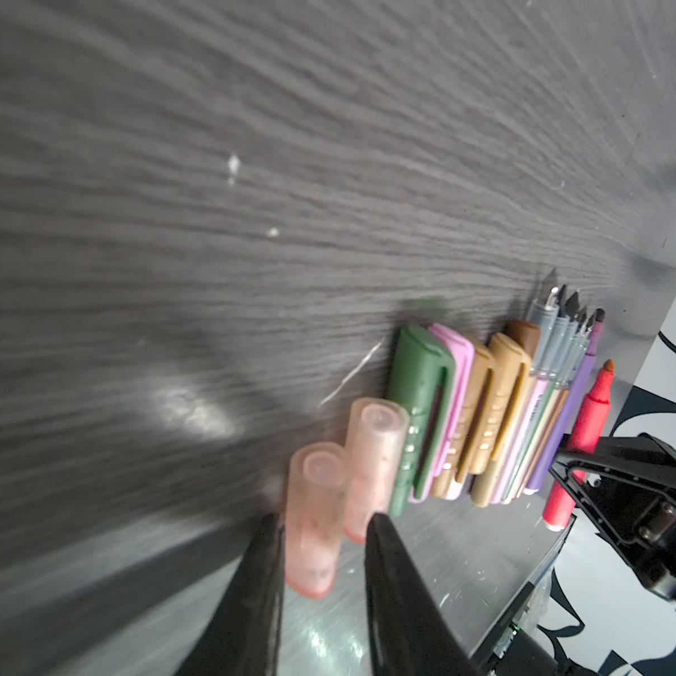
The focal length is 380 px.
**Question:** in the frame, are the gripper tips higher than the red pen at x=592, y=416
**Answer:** Nope.

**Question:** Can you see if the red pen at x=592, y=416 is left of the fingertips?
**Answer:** Nope.

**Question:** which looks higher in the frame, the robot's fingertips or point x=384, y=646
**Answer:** The robot's fingertips.

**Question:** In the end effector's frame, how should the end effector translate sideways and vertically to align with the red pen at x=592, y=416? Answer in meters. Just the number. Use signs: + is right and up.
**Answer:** [0.180, -0.076]

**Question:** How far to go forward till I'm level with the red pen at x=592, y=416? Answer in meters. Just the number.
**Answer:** 0.134

